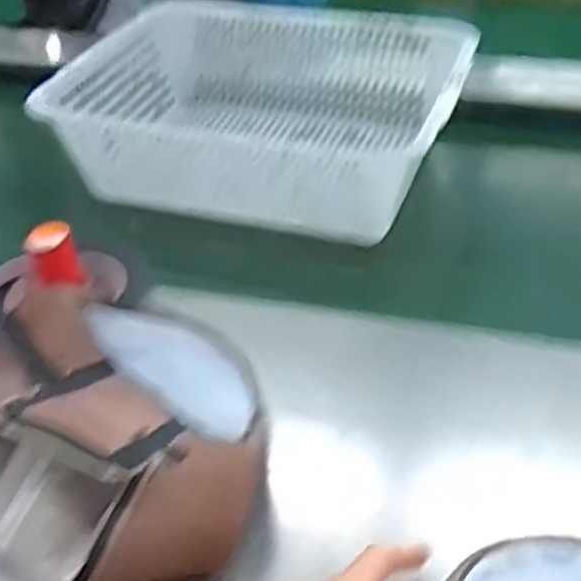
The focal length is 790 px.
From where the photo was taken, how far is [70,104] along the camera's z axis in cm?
83.0

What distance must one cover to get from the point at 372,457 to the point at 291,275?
205 millimetres

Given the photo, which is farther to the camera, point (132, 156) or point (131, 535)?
point (132, 156)

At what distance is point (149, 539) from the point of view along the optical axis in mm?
439

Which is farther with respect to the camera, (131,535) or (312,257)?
(312,257)

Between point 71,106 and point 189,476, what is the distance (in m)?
0.50

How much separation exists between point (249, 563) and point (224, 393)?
4.68 inches

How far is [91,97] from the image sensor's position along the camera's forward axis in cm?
86.7

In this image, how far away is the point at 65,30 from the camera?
1732 millimetres

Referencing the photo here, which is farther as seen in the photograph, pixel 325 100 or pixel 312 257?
pixel 325 100

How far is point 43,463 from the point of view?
0.48m

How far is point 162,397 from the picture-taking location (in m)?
0.52

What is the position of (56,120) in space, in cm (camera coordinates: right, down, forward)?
(-23.0, -16.7, 79.2)

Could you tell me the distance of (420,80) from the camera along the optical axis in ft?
2.91

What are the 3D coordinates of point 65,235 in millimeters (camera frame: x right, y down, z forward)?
(-161, -39, 571)

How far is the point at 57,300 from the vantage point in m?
0.53

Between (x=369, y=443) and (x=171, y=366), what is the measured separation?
14.5 cm

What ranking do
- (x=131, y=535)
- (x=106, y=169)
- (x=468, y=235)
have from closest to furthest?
(x=131, y=535) → (x=106, y=169) → (x=468, y=235)

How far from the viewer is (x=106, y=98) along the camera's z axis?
35.31 inches

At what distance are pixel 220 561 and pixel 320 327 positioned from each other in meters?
0.21

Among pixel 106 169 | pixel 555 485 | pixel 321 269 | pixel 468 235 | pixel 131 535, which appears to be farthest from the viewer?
pixel 468 235

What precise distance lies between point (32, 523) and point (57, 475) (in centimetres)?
3.1

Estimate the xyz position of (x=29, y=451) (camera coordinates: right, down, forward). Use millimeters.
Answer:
(-159, 98, 484)
